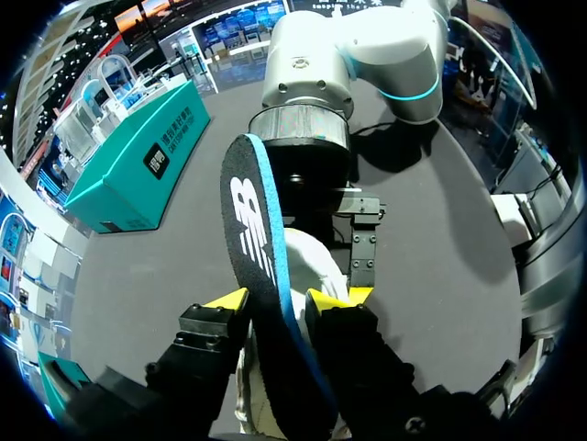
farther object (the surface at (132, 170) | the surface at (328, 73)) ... surface at (132, 170)
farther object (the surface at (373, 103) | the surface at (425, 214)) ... surface at (373, 103)
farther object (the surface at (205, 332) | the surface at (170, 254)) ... surface at (170, 254)
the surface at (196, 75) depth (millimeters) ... 3307
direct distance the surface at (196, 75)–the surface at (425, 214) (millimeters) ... 5171
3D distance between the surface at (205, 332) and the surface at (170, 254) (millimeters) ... 243
